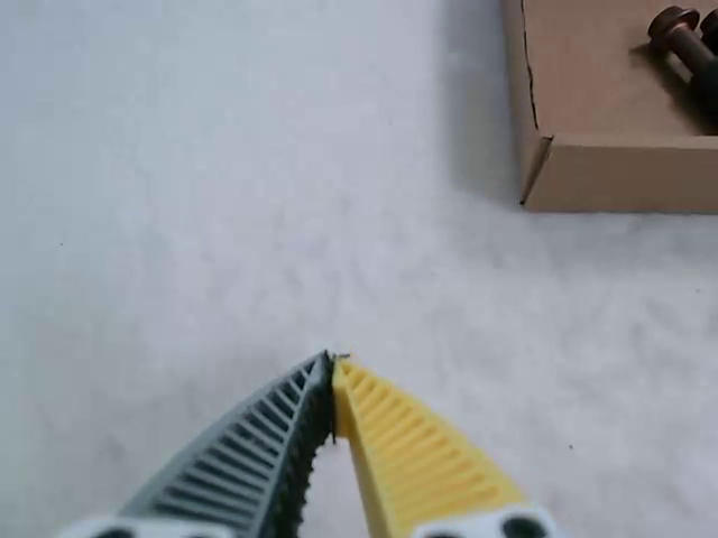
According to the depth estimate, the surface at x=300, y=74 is ten inches from the camera.
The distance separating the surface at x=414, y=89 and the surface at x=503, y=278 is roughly four inches.
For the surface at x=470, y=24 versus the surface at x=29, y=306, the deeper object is the surface at x=470, y=24.
